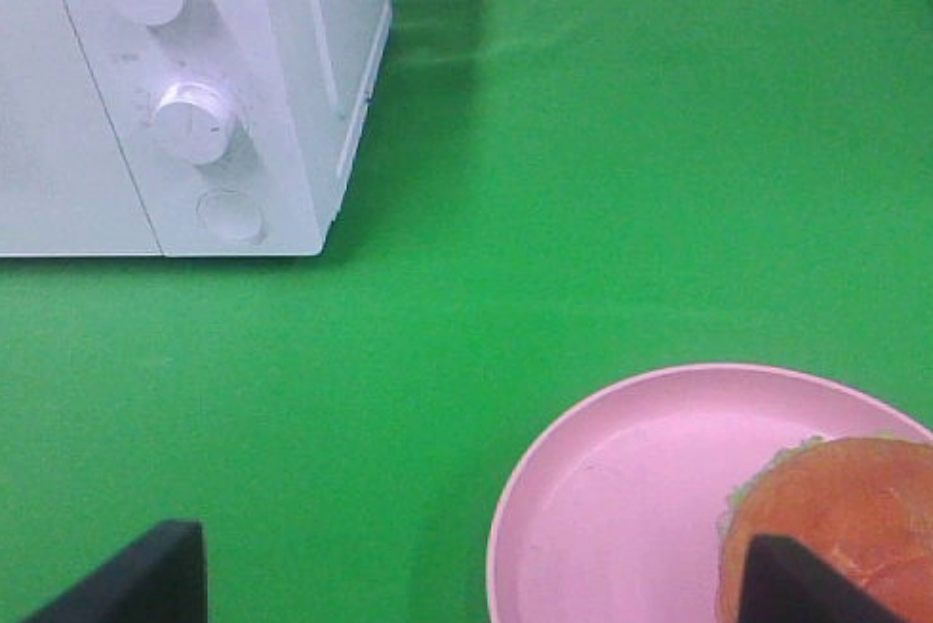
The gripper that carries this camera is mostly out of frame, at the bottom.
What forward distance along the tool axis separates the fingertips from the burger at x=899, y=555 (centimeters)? 14.0 cm.
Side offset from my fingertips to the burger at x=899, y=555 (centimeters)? 12.7 cm to the right.
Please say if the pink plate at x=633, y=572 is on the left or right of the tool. Right.
